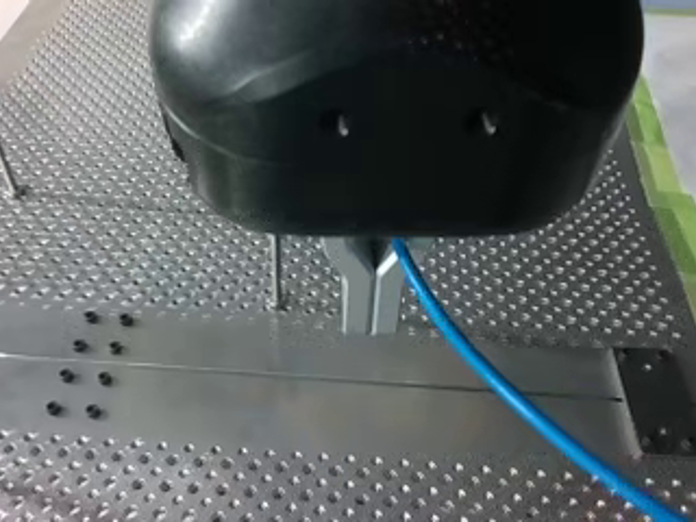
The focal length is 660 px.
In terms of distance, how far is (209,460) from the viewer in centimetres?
48.2

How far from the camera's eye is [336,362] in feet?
1.802

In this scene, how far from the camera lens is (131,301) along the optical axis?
1.905 ft

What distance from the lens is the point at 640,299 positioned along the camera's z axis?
62.0cm

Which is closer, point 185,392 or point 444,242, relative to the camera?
point 185,392

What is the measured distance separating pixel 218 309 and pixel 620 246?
0.396m

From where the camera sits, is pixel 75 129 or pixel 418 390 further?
pixel 75 129

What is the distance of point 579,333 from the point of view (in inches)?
23.11

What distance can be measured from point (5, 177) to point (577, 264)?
56.5 cm

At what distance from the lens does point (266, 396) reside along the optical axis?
0.522 metres

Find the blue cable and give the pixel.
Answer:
(492, 381)

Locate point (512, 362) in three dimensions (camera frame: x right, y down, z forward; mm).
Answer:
(138, 85, 561)

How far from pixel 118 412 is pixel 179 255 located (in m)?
0.171

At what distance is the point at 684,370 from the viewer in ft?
1.856

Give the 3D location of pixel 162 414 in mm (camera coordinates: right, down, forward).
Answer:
(-144, 119, 505)

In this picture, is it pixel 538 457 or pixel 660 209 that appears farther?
pixel 660 209

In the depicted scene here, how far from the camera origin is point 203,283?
599 millimetres

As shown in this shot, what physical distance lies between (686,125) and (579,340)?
0.390 metres
